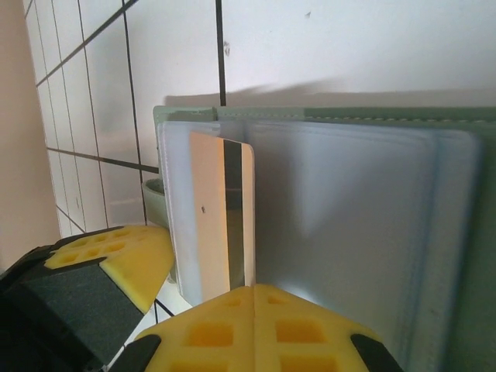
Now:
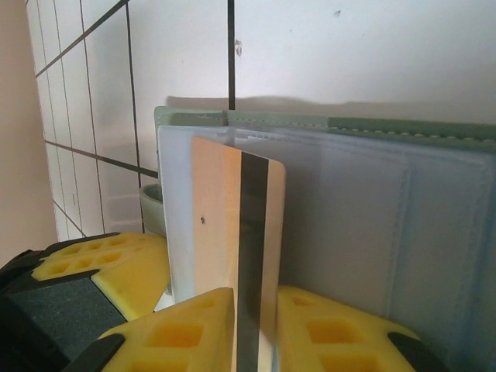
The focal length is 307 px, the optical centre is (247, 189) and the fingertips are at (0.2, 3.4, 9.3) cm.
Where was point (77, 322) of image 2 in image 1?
[88, 305]
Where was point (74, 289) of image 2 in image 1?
[84, 275]
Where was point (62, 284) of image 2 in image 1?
[73, 271]
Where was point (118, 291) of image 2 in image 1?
[124, 276]
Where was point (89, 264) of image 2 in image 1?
[97, 253]
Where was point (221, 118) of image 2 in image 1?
[211, 114]
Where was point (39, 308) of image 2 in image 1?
[52, 293]
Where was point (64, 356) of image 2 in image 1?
[77, 339]
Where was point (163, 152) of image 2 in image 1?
[163, 147]
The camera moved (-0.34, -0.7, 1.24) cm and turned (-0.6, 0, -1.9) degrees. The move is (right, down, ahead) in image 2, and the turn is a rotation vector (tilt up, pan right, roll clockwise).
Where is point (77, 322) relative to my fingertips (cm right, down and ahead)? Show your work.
Same point in image 1: (88, 305)
Lens distortion: small
With the camera's turn undone = (88, 305) rotated by (0.6, 0, 1.9) degrees = (85, 296)
Parallax in y = 296 - 322 = -26 px
Pixels from centre = 296 - 189 = 107 px
Depth = (focal length * move down - pixels from centre * move ahead) / parallax = (307 * (-0.7) - 107 * 1.24) / (-26) = (-214.9 - 132.68) / (-26) = -347.58 / (-26) = 13.4 cm
Right of the camera = (x - centre x) * depth / focal length = (77 - 247) * 13.4 / 307 = -7.4 cm
Down from the camera = (y - centre y) * depth / focal length = (322 - 189) * 13.4 / 307 = 5.8 cm
From the fingertips = (right, down, depth) - fingertips = (-7.4, 5.8, 13.4) - (0.2, 3.4, 9.3) = (-7.6, 2.4, 4.1) cm
Is that point where the fingertips would close? no
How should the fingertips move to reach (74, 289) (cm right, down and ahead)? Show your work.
Same point in image 1: (84, 275)
Lens distortion: small
With the camera's turn undone = (84, 275) rotated by (0.6, 0, 1.9) degrees = (82, 266)
Parallax in y = 266 - 289 = -23 px
Pixels from centre = 266 - 189 = 77 px
Depth = (focal length * move down - pixels from centre * move ahead) / parallax = (307 * (-0.7) - 77 * 1.24) / (-23) = (-214.9 - 95.48) / (-23) = -310.38 / (-23) = 13.5 cm
Right of the camera = (x - centre x) * depth / focal length = (74 - 247) * 13.5 / 307 = -7.6 cm
Down from the camera = (y - centre y) * depth / focal length = (289 - 189) * 13.5 / 307 = 4.4 cm
From the fingertips = (right, down, depth) - fingertips = (-7.6, 4.4, 13.5) - (0.2, 3.4, 9.3) = (-7.8, 1.0, 4.2) cm
Is that point where the fingertips would close? no
